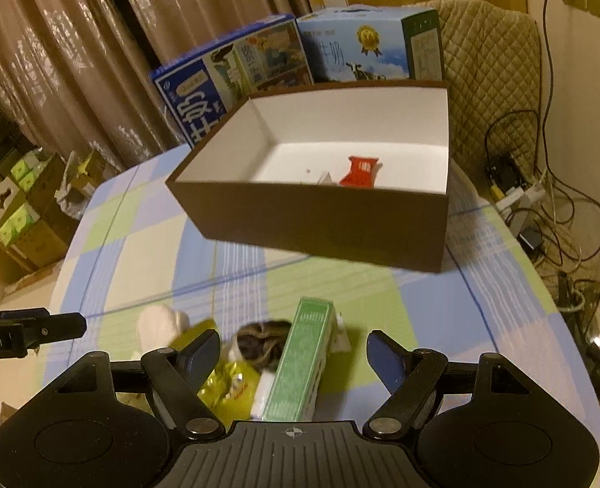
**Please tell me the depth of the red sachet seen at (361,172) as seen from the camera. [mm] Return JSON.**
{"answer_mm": 434}

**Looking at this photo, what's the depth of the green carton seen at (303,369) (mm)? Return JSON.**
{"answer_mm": 237}

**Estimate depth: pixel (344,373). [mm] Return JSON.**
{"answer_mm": 283}

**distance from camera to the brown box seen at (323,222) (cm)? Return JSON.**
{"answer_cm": 32.8}

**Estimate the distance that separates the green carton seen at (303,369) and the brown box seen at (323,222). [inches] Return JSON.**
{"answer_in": 6.1}

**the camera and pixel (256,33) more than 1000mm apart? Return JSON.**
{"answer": false}

